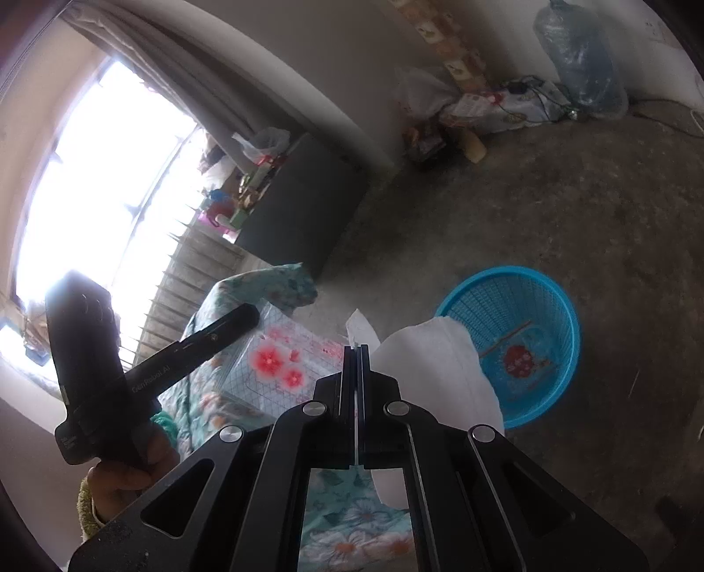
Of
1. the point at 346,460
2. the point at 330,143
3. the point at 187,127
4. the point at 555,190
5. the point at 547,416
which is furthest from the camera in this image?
the point at 187,127

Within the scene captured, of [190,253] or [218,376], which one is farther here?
[190,253]

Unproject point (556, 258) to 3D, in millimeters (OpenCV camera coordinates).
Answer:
(466, -76, 516)

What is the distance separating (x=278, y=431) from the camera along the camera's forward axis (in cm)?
6.7

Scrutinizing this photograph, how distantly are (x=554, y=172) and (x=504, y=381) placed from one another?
23.93 inches

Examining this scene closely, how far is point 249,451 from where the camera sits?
0.214 feet

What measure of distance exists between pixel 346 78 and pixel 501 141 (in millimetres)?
659

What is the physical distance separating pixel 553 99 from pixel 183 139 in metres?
2.44

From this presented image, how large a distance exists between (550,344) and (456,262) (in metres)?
0.37

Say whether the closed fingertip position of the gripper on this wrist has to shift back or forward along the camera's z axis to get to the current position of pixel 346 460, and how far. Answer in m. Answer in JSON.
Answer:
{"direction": "back", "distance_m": 0.061}

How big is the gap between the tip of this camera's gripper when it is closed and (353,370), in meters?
0.02

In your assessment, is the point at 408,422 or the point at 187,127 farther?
the point at 187,127

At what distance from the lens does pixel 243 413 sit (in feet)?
0.92

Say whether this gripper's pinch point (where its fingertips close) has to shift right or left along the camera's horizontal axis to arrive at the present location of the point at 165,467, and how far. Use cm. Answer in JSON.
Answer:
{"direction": "left", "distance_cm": 13.1}

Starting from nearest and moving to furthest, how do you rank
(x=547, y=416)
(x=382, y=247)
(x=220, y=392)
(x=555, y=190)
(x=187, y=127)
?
(x=220, y=392), (x=547, y=416), (x=555, y=190), (x=382, y=247), (x=187, y=127)

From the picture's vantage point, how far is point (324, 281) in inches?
44.32

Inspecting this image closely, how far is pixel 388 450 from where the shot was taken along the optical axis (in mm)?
67

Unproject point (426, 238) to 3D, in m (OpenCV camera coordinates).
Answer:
(0.213, -0.163, 0.837)

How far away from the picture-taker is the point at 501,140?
0.77 m

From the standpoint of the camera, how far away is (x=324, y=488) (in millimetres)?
249

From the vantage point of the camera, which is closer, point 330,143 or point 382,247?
point 382,247

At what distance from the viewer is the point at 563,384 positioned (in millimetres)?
260

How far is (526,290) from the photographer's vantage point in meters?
0.39

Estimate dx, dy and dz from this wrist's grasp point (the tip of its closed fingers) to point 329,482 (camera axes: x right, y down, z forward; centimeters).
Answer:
(-3.7, 19.1, 13.0)

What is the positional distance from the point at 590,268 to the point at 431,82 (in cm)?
97.4

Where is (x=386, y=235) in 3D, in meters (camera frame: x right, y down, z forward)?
(0.100, -0.199, 0.980)

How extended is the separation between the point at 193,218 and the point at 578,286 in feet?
8.13
